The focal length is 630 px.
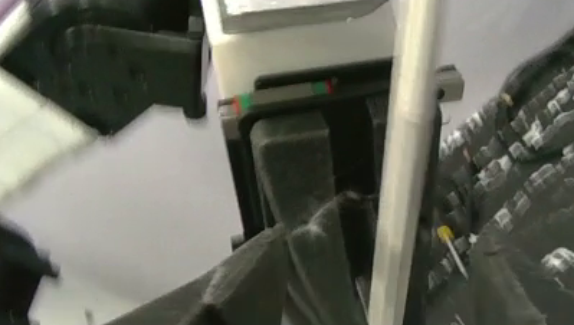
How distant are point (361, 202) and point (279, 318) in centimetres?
7.6

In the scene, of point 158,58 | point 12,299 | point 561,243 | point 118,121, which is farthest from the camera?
point 561,243

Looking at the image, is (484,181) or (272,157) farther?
(484,181)

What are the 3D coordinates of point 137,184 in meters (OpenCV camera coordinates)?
(-0.165, 0.026, 0.758)

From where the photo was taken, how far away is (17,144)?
30.3cm

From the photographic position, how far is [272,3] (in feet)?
0.509

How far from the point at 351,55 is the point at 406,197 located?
0.158 feet

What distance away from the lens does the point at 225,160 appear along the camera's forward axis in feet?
2.463

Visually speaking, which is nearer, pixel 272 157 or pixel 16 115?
pixel 272 157

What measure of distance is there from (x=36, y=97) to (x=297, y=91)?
0.135m

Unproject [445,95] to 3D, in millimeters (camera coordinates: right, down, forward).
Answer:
(54, -23, 209)

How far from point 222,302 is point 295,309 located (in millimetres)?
122

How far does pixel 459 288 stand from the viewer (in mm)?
609

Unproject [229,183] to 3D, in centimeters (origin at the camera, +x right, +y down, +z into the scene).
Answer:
(-6.4, 2.5, 76.8)

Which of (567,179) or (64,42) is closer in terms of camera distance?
(64,42)

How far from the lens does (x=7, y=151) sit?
0.308m

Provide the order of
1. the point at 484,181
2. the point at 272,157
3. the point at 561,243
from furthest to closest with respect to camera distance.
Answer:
1. the point at 484,181
2. the point at 561,243
3. the point at 272,157

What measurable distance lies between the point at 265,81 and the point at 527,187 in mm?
484

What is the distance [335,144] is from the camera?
0.201 metres

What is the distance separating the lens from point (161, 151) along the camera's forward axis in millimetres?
736

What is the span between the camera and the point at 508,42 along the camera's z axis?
69.5cm

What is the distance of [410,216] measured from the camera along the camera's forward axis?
7.35 inches

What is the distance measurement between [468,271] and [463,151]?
0.164m
